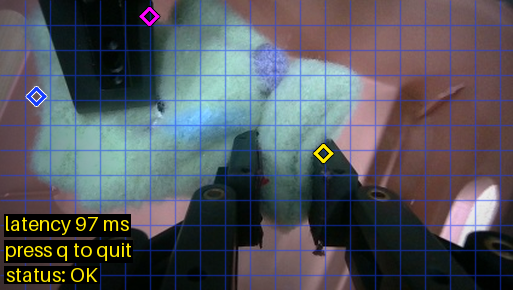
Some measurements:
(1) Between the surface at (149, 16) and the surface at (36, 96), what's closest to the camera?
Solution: The surface at (149, 16)
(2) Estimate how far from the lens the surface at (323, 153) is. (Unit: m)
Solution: ~0.083 m
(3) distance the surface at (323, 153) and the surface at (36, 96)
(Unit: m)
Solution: ~0.213 m
